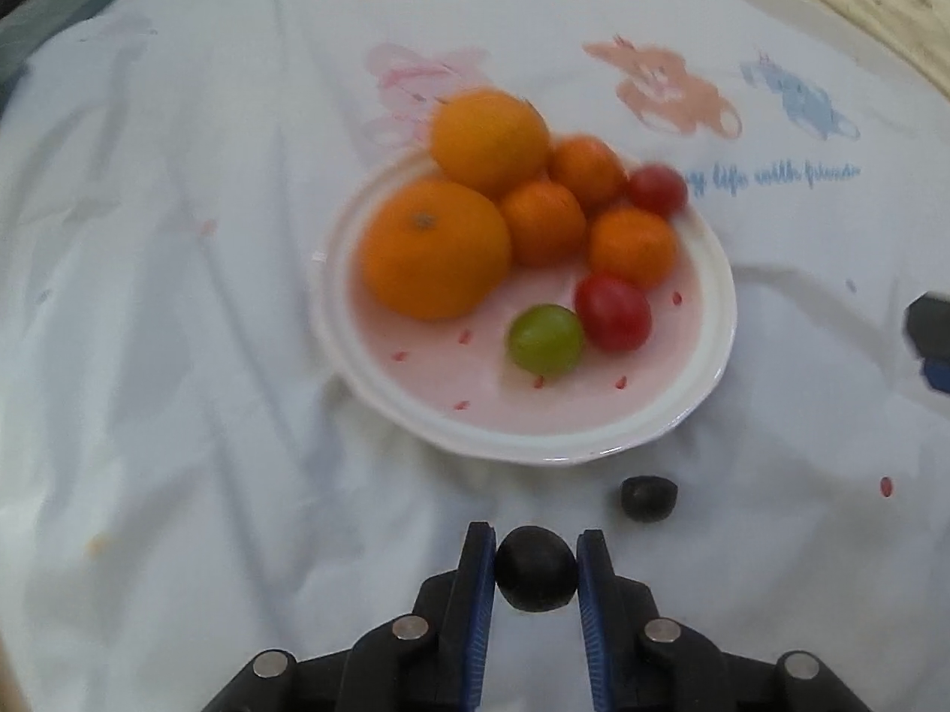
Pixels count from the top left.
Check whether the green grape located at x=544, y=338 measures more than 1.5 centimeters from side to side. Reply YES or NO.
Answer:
YES
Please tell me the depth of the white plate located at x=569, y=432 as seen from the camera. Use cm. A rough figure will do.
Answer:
Looks like 18 centimeters.
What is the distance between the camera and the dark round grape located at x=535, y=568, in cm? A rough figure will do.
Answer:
11 centimeters.
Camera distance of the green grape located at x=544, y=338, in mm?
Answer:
Approximately 187 millimeters.
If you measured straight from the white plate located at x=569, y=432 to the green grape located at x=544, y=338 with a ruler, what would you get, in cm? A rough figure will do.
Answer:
4 centimeters
